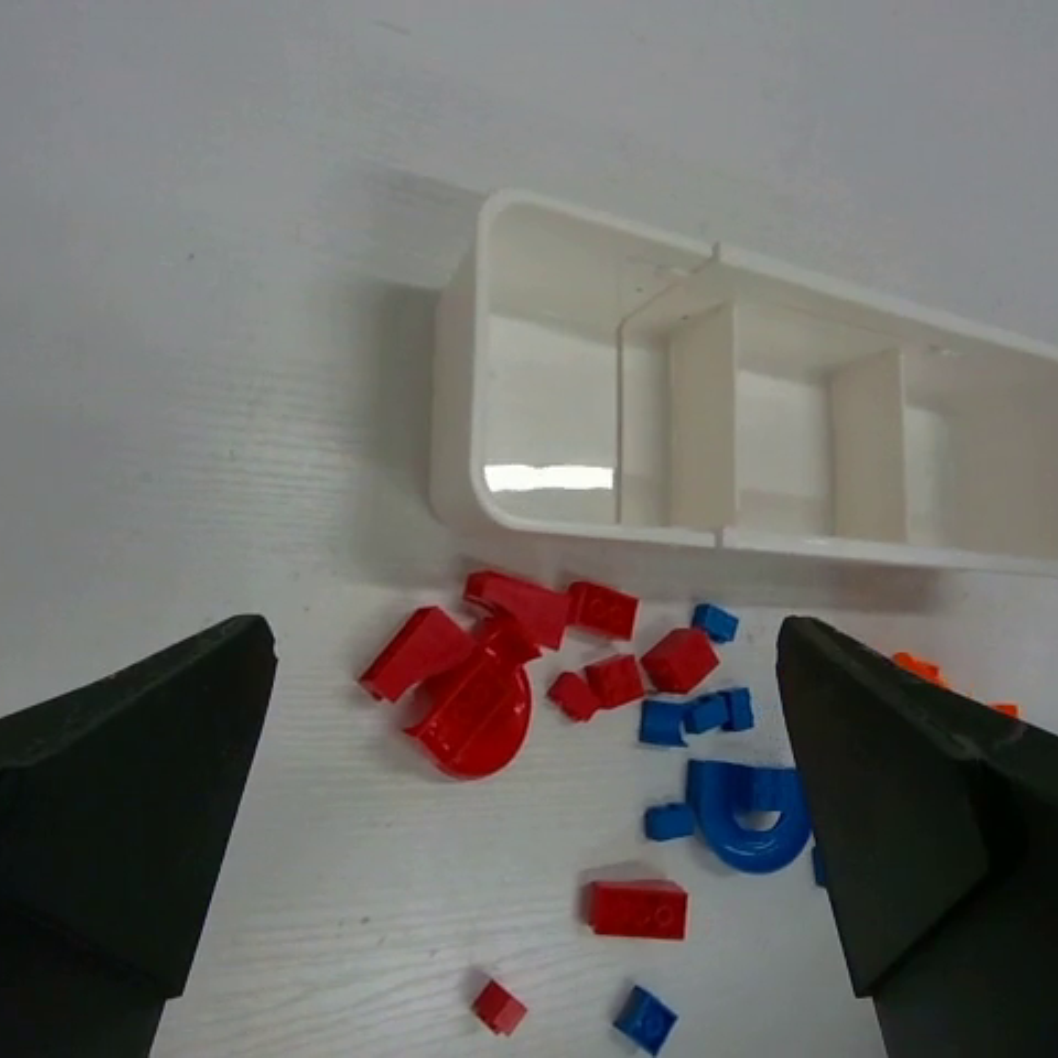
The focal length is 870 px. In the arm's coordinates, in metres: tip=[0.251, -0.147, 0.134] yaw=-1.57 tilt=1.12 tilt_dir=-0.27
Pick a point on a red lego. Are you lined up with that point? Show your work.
Red lego: pixel (624, 909)
Where the gripper would land if lowered straight down: (345, 656)
Gap right in the image ~ 0.095 m
Gap up in the image ~ -0.085 m
Image right, in the arm's axes = (cos(yaw), sin(yaw)) = (cos(-1.57), sin(-1.57)) = (0.001, -1.000)
Image up, in the arm's axes = (-sin(yaw), cos(yaw)) = (1.000, 0.001)
Move = gap right * image right + gap up * image up = 0.095 * (0.001, -1.000) + (-0.085) * (1.000, 0.001) = (-0.085, -0.095) m
Goal = tip + move = (0.251, -0.147) + (-0.085, -0.095) = (0.166, -0.242) m
Distance to move = sqrt((-0.085)**2 + (-0.095)**2) = 0.127 m
Lined up (within 0.02 m)? 0.127 >= 0.02, so no
